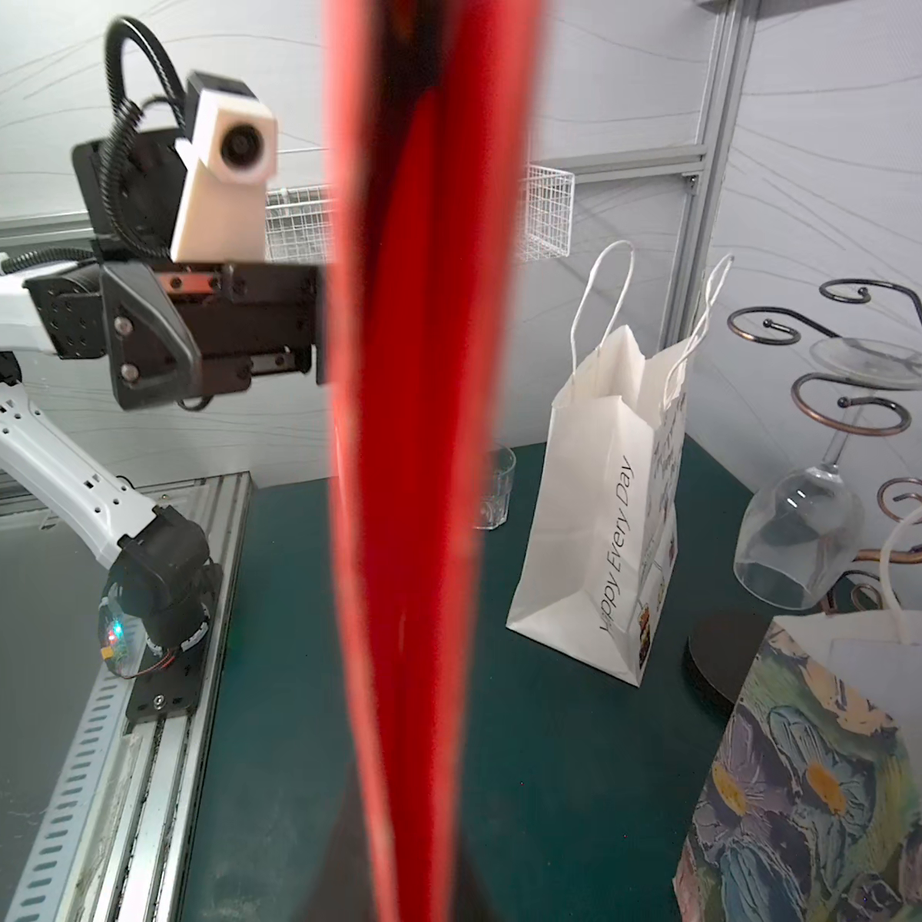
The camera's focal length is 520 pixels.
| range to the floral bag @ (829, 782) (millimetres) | 235 |
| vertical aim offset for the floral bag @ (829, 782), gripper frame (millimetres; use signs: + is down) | +144 |
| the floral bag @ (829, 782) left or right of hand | right |
